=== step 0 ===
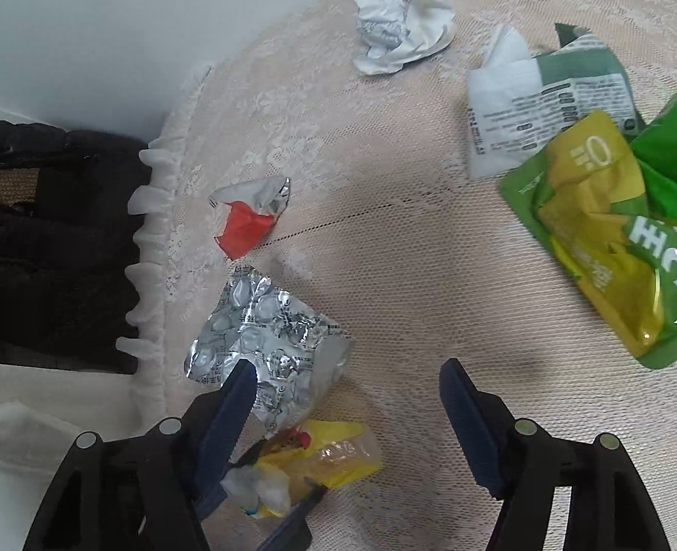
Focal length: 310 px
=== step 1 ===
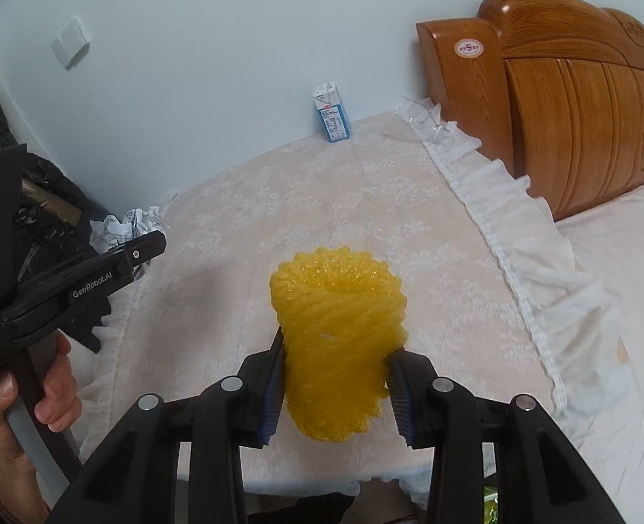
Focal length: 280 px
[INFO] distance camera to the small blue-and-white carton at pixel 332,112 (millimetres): 459
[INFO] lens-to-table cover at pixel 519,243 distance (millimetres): 249
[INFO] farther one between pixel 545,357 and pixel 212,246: pixel 212,246
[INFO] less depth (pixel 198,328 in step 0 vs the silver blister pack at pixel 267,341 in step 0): silver blister pack at pixel 267,341 in step 0
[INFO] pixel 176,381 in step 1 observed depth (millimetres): 306
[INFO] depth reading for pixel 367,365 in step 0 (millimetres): 153
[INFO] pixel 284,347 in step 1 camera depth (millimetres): 106
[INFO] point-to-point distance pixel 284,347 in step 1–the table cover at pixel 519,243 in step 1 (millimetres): 270
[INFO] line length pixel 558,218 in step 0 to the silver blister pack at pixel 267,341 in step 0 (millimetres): 139
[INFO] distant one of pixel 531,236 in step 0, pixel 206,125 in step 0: pixel 206,125 in step 0
